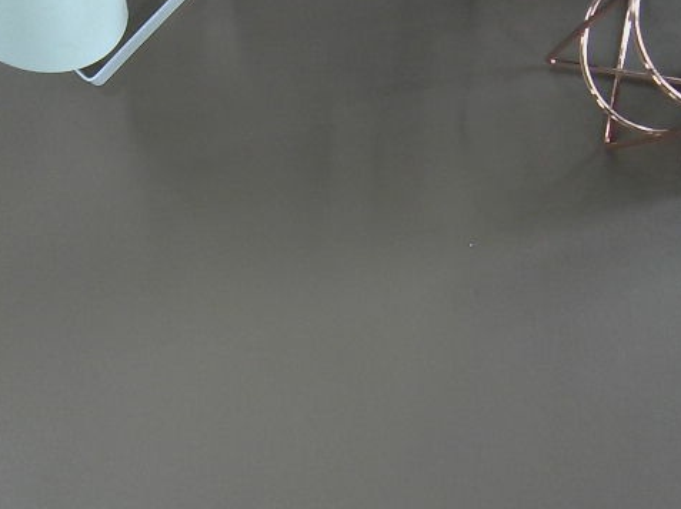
What is the distance between the camera and the spot at pixel (440,341) in cm? Answer in JSON.
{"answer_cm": 40.9}
Give the 3D distance separating the spot at pixel (16,271) and the spot at pixel (468,153). [cm] Answer in JSON.
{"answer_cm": 28.6}
i need the depth for the spot at pixel (34,263)
[cm] Answer in JSON.
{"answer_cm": 40.1}
Determine whether the spot at pixel (563,327) is positioned at a distance of less than 100 centimetres from the camera. Answer in JSON.
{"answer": true}
Depth estimate for the spot at pixel (468,153), please. [cm] Answer in JSON.
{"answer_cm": 40.6}
